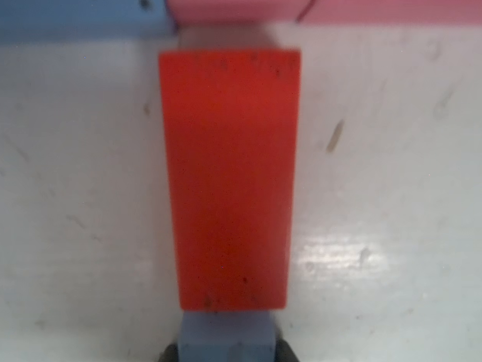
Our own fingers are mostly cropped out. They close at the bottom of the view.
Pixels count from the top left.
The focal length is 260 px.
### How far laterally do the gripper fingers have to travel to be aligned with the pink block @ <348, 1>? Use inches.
Roughly 0.9 inches to the right for the pink block @ <348, 1>.

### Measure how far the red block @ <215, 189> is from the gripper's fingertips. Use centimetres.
About 6.6 centimetres.

